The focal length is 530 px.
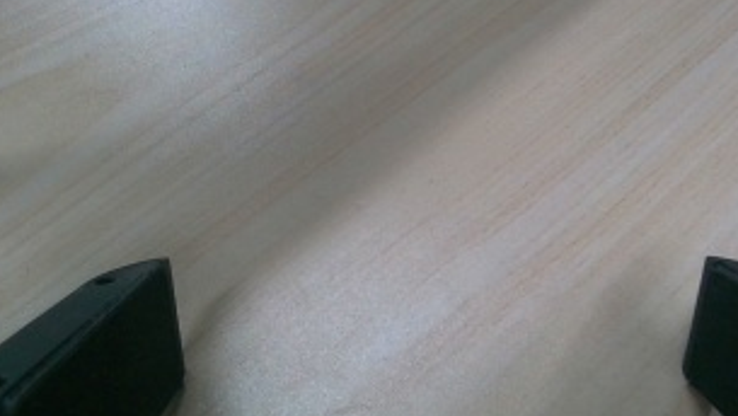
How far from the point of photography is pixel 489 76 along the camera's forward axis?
0.164 meters

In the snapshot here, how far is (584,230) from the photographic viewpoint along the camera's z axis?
0.138 meters

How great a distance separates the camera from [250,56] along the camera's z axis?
0.561 ft

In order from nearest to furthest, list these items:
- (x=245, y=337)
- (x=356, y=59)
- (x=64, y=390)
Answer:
(x=64, y=390), (x=245, y=337), (x=356, y=59)

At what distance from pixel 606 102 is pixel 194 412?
0.459 feet

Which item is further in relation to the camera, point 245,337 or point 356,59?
point 356,59

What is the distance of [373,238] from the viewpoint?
13.8cm

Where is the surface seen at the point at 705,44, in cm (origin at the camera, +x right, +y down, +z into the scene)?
(10.8, -5.2, 16.9)

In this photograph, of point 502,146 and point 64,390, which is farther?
point 502,146

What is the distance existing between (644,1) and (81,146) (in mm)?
186

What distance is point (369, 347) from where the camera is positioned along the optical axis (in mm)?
125

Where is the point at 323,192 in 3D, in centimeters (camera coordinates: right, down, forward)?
(-1.3, -0.4, 14.6)

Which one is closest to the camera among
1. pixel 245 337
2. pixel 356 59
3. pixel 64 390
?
pixel 64 390

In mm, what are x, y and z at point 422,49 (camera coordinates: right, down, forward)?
(17, -50, 171)

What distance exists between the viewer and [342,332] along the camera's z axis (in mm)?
127

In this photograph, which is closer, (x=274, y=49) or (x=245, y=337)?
(x=245, y=337)

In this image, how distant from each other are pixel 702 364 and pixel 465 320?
0.052 meters

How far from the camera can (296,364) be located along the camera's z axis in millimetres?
124

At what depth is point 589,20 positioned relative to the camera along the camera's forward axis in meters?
0.175

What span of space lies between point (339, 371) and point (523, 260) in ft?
0.179

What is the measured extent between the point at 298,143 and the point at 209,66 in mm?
42

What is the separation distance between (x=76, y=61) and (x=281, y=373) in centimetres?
12.4

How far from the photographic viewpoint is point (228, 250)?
0.452 feet
